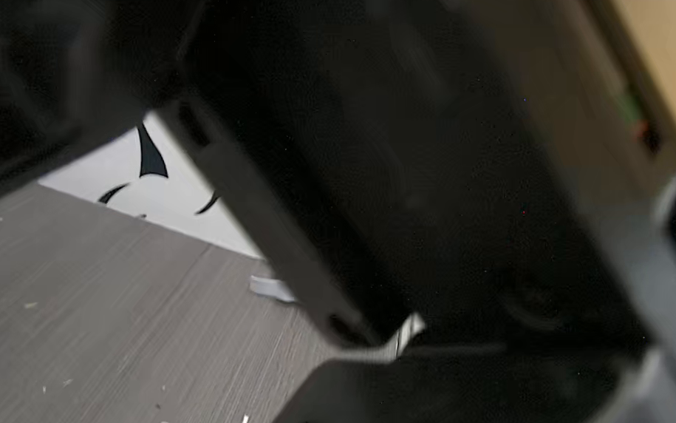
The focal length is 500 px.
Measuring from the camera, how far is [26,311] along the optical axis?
0.61m

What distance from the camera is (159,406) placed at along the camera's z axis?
1.793ft

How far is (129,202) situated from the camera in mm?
878

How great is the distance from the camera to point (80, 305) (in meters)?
0.63
